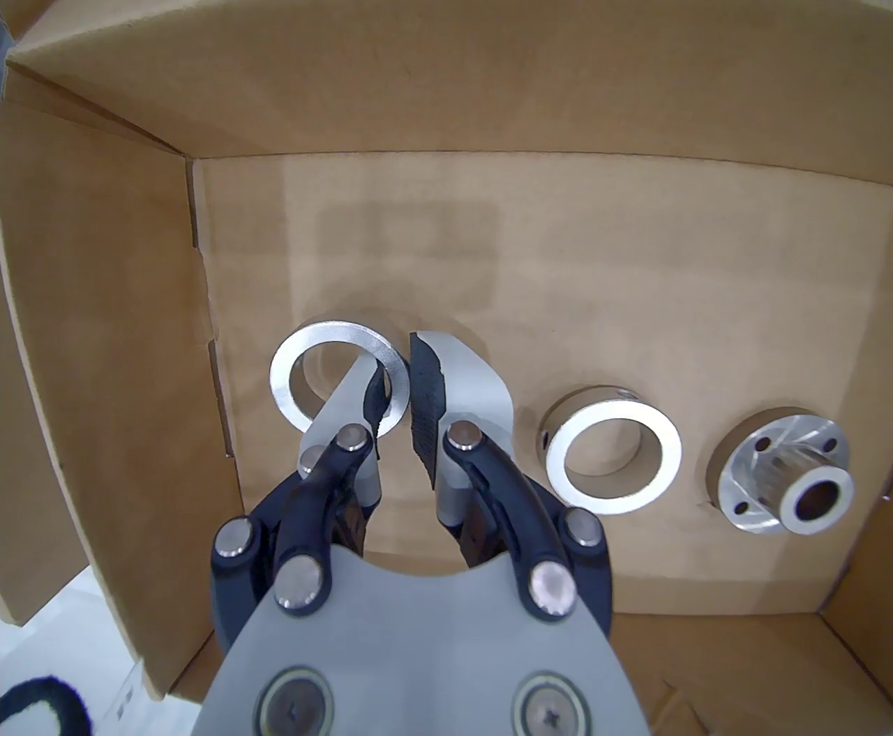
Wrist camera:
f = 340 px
Which would a tape measure from the camera show a bigger reading for, the small bolt located at (x=463, y=435) or the washer located at (x=621, y=491)?
1) the washer
2) the small bolt
1
Starting at the washer located at (x=621, y=491) in the picture, which horizontal direction leads toward the small bolt located at (x=463, y=435), right or left?
1) left
2) right
1
If a scanner bar swept this photo starting at its right side, which would it pass over sooner, the small bolt located at (x=463, y=435) or the washer located at (x=621, y=491)?
1) the washer
2) the small bolt
1
If a flash went off at the camera, which object would its light reach first, the small bolt located at (x=463, y=435) or the washer located at (x=621, y=491)?
1) the small bolt
2) the washer
1
